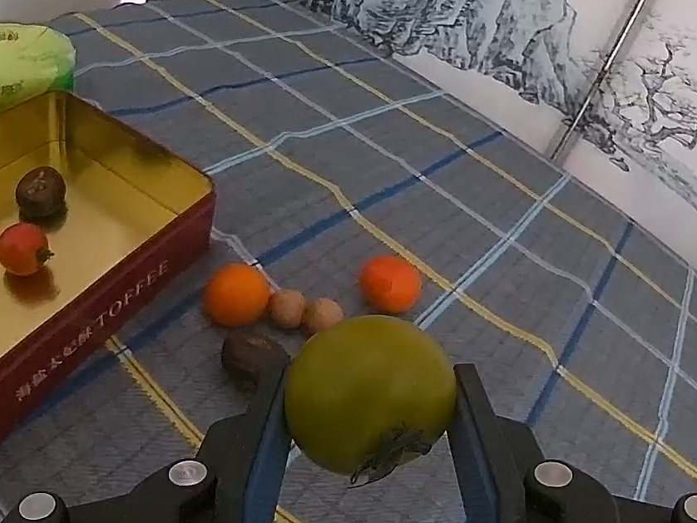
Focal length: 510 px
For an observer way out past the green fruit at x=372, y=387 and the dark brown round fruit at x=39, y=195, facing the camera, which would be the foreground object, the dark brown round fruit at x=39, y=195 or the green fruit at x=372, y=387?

the dark brown round fruit

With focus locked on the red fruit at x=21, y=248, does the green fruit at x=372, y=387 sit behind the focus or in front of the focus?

in front of the focus

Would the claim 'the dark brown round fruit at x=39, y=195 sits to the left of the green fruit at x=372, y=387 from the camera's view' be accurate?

yes

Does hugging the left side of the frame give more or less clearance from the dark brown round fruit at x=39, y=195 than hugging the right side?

less

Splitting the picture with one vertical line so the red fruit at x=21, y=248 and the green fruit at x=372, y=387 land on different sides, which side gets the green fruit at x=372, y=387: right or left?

right

